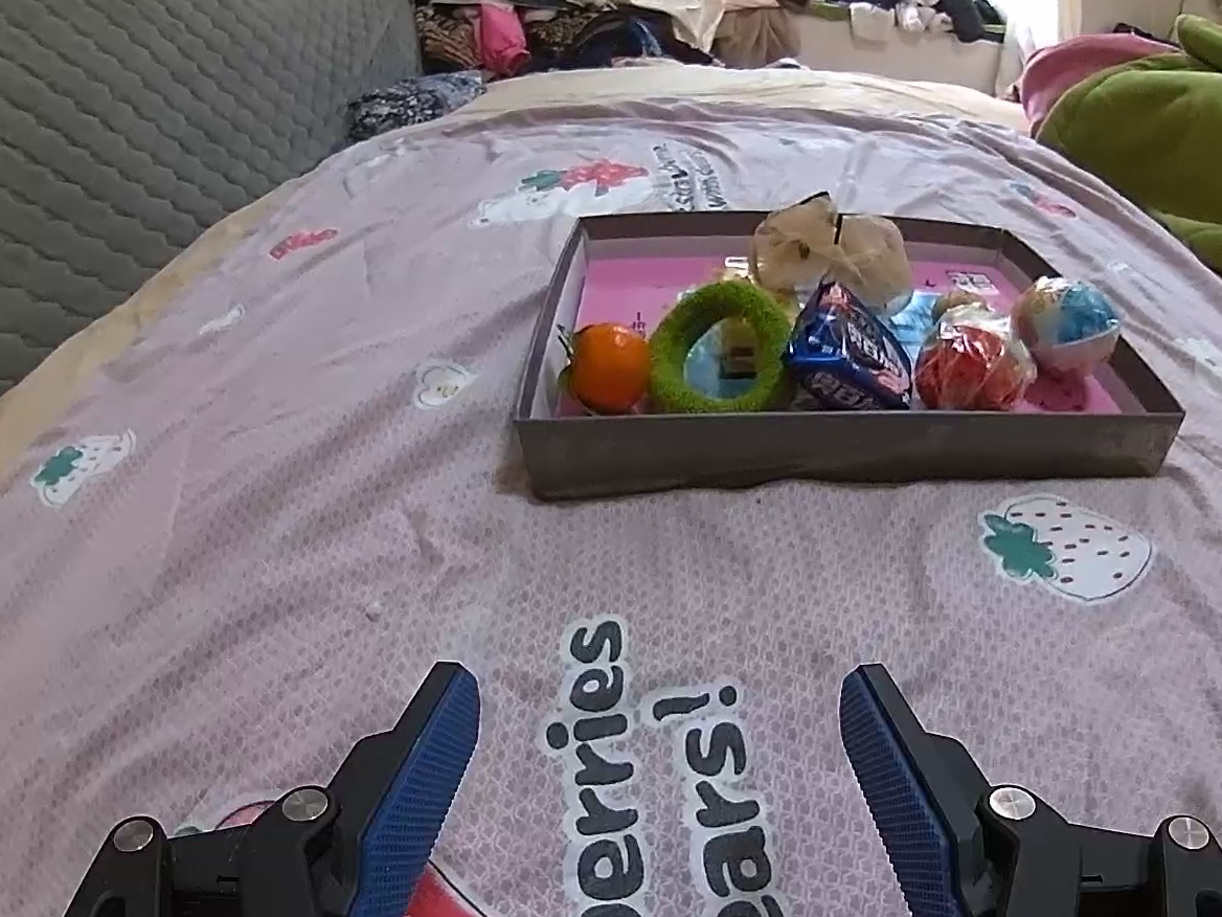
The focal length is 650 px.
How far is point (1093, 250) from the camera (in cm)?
43.2
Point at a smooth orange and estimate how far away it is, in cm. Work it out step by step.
Pixel: (611, 368)
Endpoints: (569, 368), (649, 368)
Apparent size = 649 - 569 = 80 px
True size ≈ 3.3 cm
Depth = focal length · true size / apparent size = 650 · 3.3 / 80 = 26.8 cm
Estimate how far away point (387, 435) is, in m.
0.264
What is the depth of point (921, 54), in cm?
214.0
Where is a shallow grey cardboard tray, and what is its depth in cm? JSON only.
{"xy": [844, 447], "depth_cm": 23.6}
